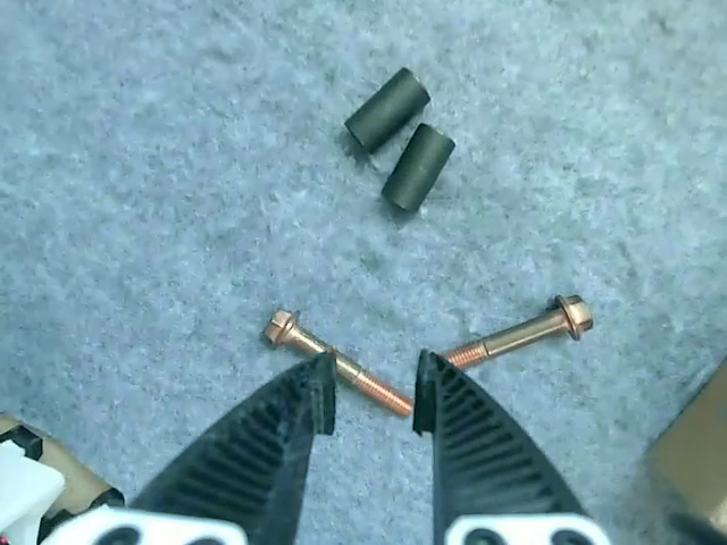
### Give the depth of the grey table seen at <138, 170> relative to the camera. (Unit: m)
approx. 0.233m

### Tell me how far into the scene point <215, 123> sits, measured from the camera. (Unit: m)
approx. 0.229m

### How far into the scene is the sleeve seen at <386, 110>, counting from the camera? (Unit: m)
approx. 0.209m

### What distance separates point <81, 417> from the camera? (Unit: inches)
approx. 9.6in

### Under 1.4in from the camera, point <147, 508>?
nope

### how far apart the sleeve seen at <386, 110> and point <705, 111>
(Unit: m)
approx. 0.135m

